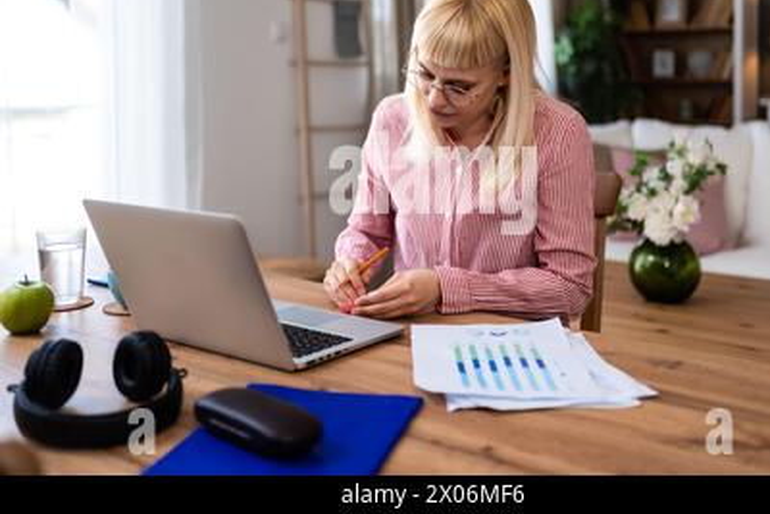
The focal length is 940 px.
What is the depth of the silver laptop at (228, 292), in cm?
112.1
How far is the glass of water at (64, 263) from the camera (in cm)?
143.2
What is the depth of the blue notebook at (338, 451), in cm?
85.4
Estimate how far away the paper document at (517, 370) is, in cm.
104.8
